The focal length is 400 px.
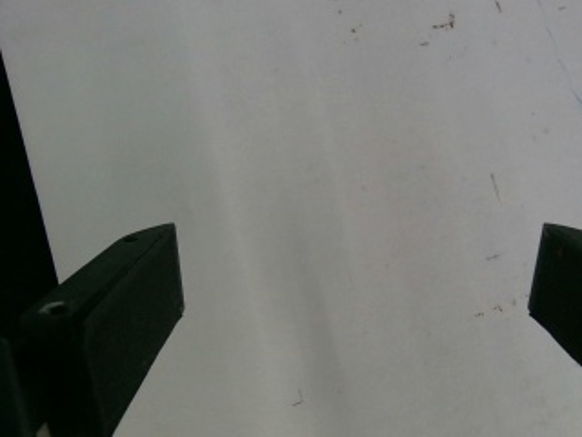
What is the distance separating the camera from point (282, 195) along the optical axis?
21.4 centimetres

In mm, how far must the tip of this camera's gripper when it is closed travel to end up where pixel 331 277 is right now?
101

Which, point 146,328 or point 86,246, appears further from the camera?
point 86,246

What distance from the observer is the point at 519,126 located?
216mm

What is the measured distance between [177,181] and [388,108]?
0.400ft

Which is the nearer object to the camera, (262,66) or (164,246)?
(164,246)

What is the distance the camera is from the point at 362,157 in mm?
215

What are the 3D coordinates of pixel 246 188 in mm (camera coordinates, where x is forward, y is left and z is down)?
(214, 23, -16)

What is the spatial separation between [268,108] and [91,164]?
0.098 metres

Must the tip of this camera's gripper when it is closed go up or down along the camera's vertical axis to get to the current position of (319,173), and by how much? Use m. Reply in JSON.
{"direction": "up", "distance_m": 0.033}

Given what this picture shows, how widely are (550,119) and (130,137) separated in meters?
0.235

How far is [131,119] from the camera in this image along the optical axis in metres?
0.218

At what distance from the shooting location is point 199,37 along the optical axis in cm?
22.1

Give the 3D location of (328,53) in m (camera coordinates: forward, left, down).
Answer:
(0.220, -0.021, -0.092)

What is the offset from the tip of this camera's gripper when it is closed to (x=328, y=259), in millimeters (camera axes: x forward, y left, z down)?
(99, -3, 13)

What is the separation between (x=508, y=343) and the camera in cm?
20.6

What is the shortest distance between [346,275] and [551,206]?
123 mm

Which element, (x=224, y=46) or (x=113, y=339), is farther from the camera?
(x=224, y=46)

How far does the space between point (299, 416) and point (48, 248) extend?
0.513 feet

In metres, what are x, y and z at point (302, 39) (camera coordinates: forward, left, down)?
(0.221, -0.007, -0.100)

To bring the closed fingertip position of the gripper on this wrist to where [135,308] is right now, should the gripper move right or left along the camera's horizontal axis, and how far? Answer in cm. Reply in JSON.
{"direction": "left", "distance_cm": 4.6}

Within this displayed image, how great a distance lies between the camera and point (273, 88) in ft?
0.717

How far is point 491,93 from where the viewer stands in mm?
218

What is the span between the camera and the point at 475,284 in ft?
0.684

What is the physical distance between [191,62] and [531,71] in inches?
7.63
